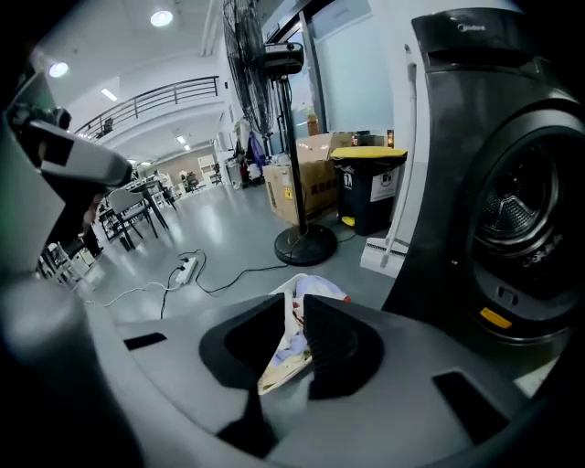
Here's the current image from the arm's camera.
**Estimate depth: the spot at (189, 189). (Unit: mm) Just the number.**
3945

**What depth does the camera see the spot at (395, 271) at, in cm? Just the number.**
57.3

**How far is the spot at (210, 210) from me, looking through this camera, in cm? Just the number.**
183.0

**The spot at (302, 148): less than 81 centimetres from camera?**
no

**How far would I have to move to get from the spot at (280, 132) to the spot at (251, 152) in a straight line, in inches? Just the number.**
33.1

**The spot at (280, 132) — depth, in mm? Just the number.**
2110

